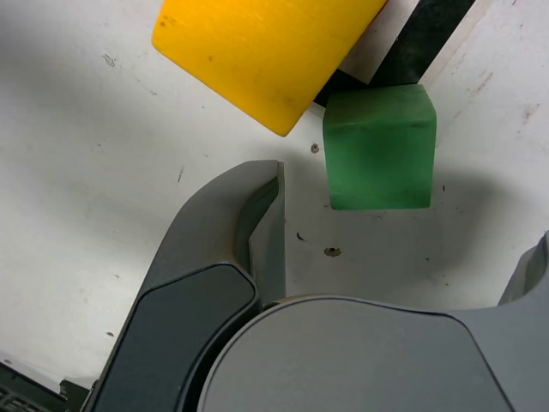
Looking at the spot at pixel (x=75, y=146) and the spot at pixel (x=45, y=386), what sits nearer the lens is the spot at pixel (x=75, y=146).
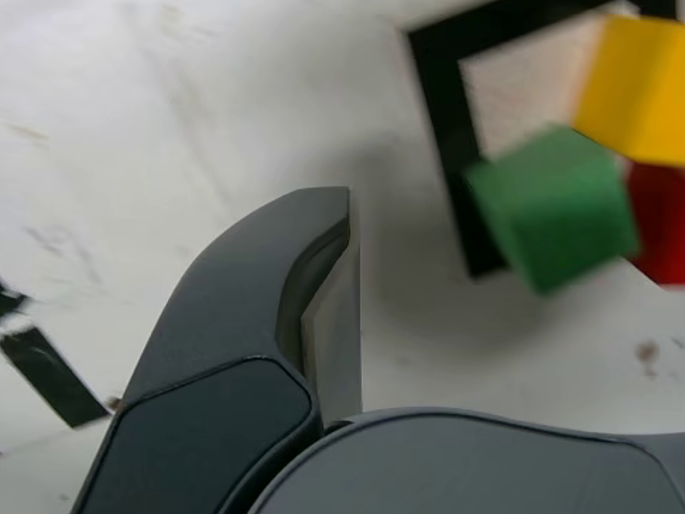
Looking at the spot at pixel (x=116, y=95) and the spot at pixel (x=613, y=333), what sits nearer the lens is the spot at pixel (x=116, y=95).
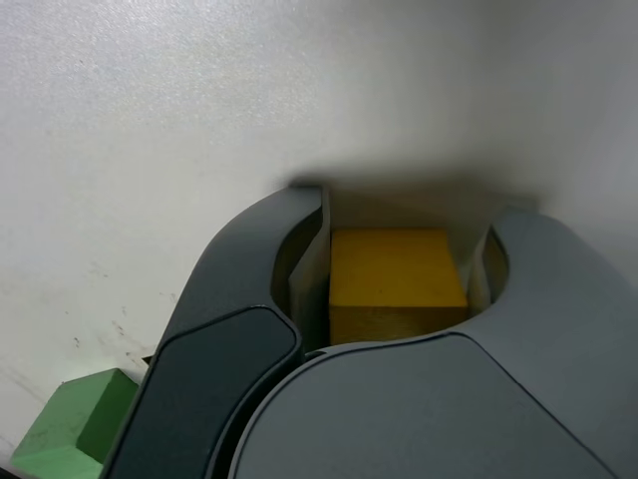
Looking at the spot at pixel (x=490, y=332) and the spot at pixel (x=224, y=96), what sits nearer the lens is the spot at pixel (x=490, y=332).
